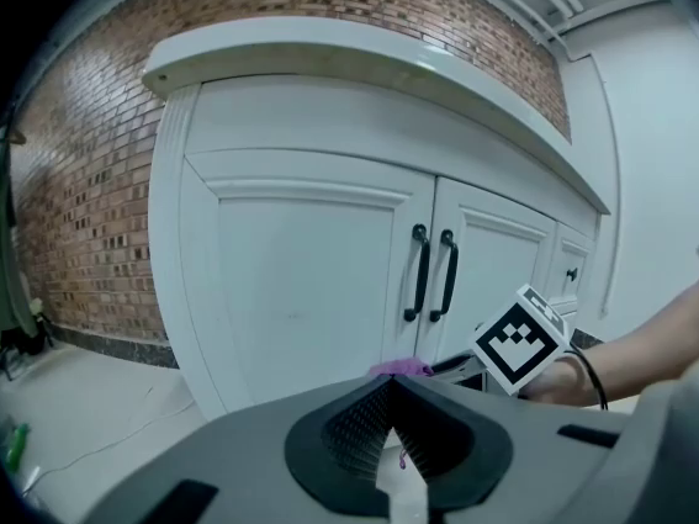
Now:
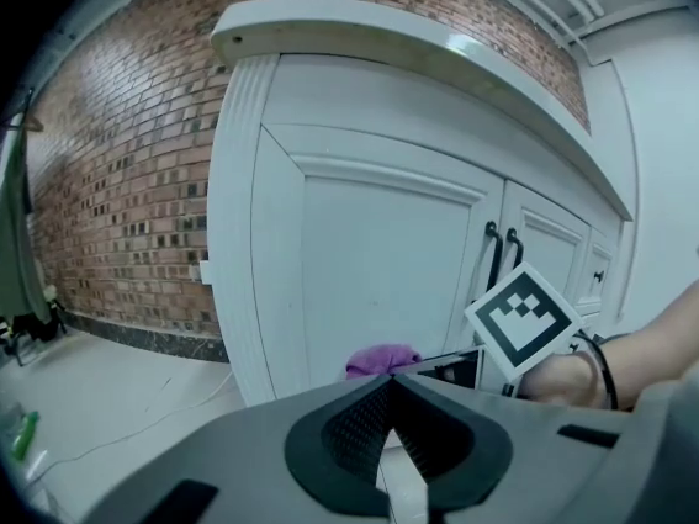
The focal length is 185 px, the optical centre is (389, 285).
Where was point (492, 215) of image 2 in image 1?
[422, 217]
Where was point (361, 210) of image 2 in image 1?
[274, 226]
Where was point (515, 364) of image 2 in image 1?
moved
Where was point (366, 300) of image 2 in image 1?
[291, 315]
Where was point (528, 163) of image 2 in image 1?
[468, 157]
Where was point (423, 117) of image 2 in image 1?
[335, 123]
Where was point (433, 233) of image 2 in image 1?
[353, 243]
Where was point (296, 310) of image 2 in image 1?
[226, 326]
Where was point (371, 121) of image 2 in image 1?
[280, 136]
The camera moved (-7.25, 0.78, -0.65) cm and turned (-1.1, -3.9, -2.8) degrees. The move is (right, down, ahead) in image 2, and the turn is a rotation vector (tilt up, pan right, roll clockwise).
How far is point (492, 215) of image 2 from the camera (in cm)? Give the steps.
In image 1: (422, 217)
Lens distortion: too large to triangulate
Estimated depth ~ 21.2 cm
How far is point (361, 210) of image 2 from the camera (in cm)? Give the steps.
In image 1: (274, 226)
Lens distortion: too large to triangulate
Estimated depth ~ 17.6 cm
